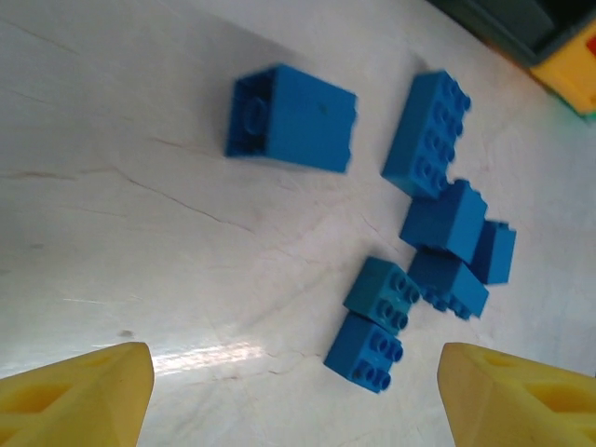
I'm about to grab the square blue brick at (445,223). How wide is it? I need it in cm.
The square blue brick at (445,223): about 4.3 cm.
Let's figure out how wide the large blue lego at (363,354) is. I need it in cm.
I'd put it at 3.5 cm.
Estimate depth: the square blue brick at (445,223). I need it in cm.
Maybe 20.3 cm.
